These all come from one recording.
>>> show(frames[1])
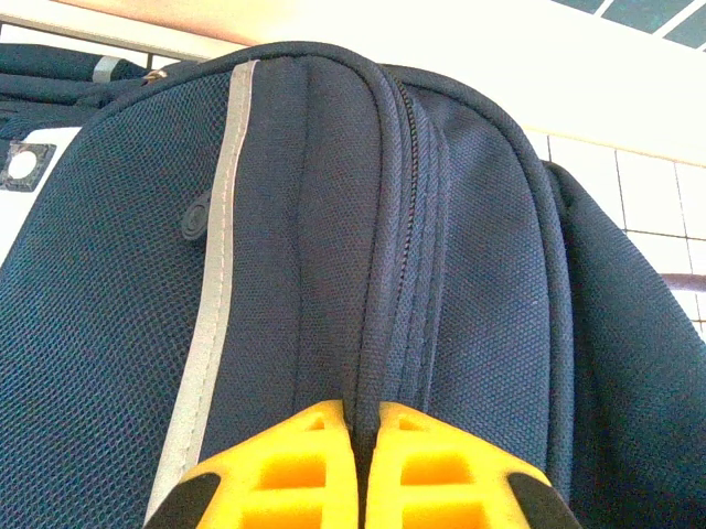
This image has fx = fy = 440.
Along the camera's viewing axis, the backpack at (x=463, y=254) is 0.113 m out.
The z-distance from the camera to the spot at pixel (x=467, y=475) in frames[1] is 0.066 m.
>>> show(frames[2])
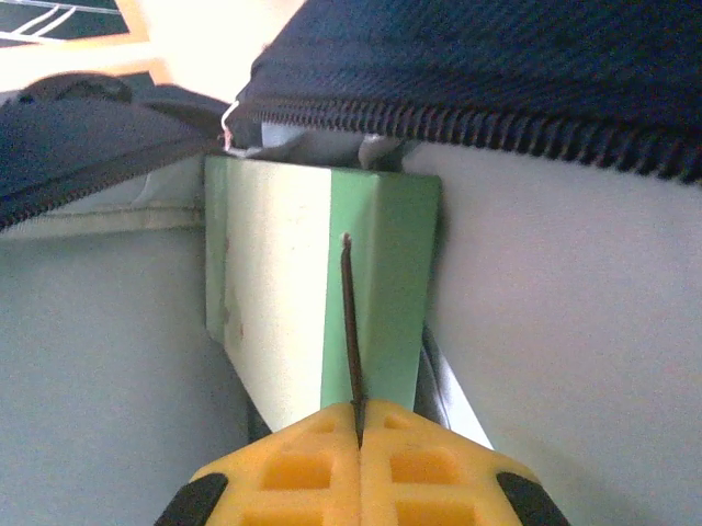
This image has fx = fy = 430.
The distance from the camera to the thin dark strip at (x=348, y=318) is 0.090 m.
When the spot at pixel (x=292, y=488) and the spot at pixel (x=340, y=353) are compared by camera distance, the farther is the spot at pixel (x=340, y=353).
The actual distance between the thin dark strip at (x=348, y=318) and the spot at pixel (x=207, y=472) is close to 0.039 m.
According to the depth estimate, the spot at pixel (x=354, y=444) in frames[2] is 0.071 m from the camera.
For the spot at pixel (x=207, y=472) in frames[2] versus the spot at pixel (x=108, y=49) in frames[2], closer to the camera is the spot at pixel (x=207, y=472) in frames[2].
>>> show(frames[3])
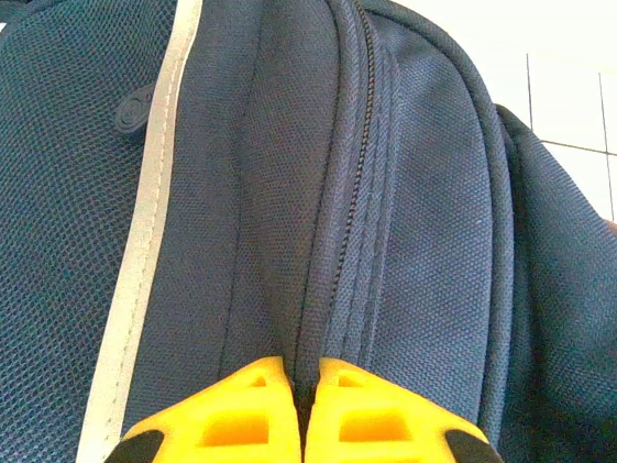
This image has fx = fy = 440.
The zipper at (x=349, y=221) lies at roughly 0.091 m from the camera.
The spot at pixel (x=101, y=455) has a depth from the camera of 0.100 m.
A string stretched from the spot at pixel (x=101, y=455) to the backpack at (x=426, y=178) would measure 0.104 m.
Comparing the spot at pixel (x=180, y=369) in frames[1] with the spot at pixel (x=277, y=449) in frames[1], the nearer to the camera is the spot at pixel (x=277, y=449) in frames[1].
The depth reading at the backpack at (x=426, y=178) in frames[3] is 0.113 m.
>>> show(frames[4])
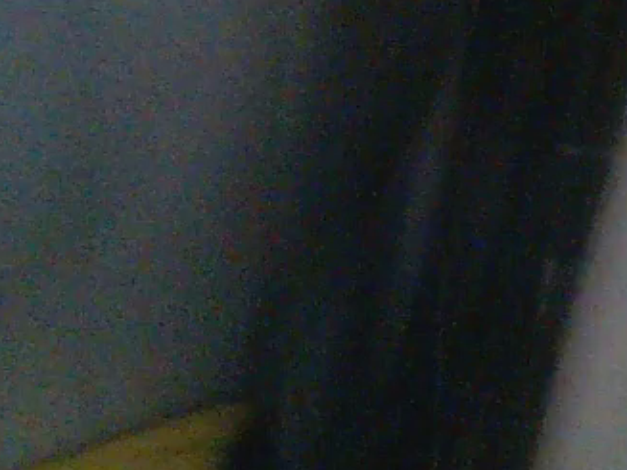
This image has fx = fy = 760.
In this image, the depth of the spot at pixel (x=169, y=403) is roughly 0.085 m.
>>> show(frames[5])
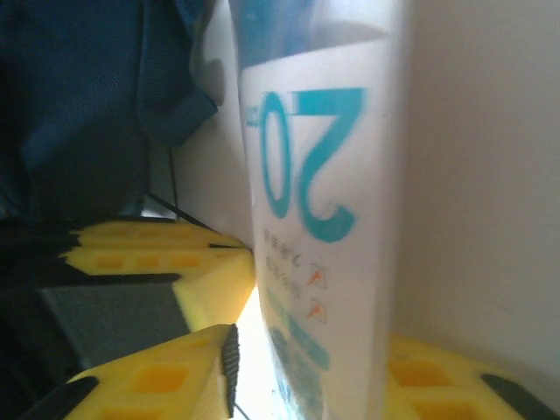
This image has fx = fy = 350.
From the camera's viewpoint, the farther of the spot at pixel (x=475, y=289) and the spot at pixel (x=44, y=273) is the spot at pixel (x=44, y=273).
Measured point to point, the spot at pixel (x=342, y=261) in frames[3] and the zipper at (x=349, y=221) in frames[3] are 0.008 m apart.
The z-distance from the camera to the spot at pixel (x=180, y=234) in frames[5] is 0.138 m.
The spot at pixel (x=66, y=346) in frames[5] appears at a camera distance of 0.097 m.
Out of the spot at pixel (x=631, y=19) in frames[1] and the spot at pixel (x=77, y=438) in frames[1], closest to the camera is the spot at pixel (x=77, y=438) in frames[1].
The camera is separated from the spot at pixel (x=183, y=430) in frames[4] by 0.085 m.
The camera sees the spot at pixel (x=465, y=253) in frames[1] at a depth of 0.114 m.
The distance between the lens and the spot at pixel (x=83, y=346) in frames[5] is 0.098 m.
